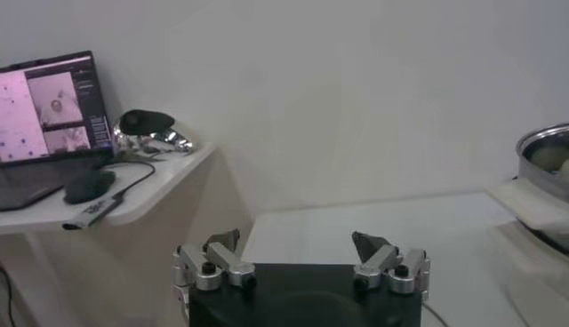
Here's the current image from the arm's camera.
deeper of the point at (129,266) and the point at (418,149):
point at (129,266)
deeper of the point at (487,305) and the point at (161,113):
point at (161,113)
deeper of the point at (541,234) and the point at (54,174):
point at (54,174)
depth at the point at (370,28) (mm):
590
